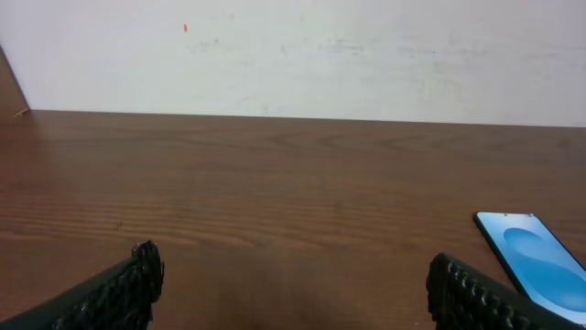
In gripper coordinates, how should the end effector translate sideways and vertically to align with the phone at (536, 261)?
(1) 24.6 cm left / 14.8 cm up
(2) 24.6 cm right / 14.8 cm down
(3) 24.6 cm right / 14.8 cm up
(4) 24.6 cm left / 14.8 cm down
(2) 24.6 cm right / 14.8 cm down

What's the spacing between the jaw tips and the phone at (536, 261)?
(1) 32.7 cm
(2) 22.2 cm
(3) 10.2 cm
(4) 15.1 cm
(1) 32.7 cm

